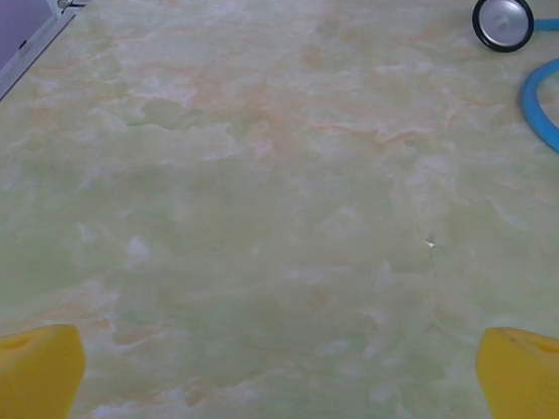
Which is the far one, the spot at pixel (368, 399) or the stethoscope at (532, 101)?
(A) the spot at pixel (368, 399)
(B) the stethoscope at (532, 101)
(B) the stethoscope at (532, 101)
Which one is closer up, the spot at pixel (483, 57) or the spot at pixel (104, 306)?
(A) the spot at pixel (483, 57)
(B) the spot at pixel (104, 306)
(B) the spot at pixel (104, 306)
Which is closer: the spot at pixel (220, 343), the spot at pixel (389, 103)?
(A) the spot at pixel (220, 343)
(B) the spot at pixel (389, 103)
(A) the spot at pixel (220, 343)
Estimate the true distance between the spot at pixel (389, 103) and the stethoscope at (532, 101).
(A) 85 millimeters
(B) 50 millimeters
(A) 85 millimeters
